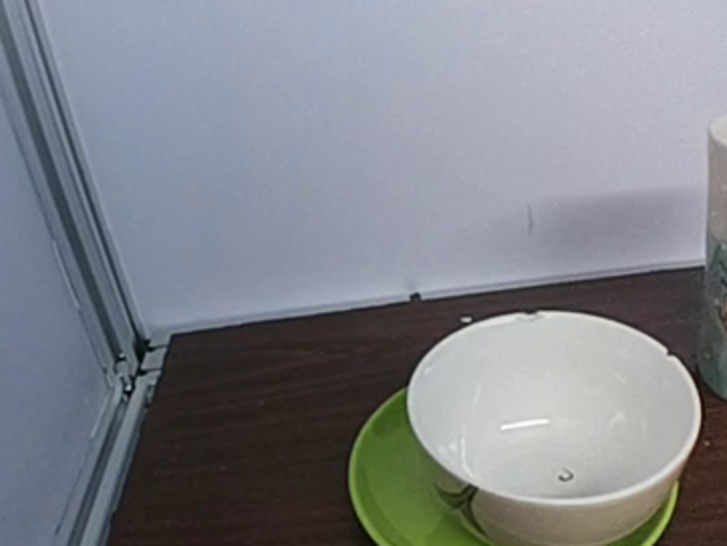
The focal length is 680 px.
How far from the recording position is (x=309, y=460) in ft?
1.113

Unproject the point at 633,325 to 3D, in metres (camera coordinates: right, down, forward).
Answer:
(0.175, 0.030, 0.415)

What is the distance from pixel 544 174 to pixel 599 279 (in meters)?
0.084

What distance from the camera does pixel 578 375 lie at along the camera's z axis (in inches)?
11.74

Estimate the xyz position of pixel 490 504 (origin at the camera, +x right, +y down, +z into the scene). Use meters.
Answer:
(0.044, 0.077, 0.218)

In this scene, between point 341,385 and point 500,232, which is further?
point 500,232

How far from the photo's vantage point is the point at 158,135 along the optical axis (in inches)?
17.39

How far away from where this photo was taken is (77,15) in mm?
401

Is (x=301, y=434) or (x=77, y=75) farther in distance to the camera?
(x=77, y=75)

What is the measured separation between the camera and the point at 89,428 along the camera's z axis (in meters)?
0.431

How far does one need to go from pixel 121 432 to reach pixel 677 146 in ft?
1.404

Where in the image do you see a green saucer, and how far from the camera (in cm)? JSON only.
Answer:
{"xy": [399, 506], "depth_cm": 28.1}

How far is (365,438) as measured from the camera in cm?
31.8

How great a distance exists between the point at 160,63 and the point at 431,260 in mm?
234

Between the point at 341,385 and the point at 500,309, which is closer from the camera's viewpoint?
the point at 341,385

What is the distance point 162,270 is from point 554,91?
0.308 metres

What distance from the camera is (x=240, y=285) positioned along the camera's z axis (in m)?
0.494

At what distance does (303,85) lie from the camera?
0.434 m
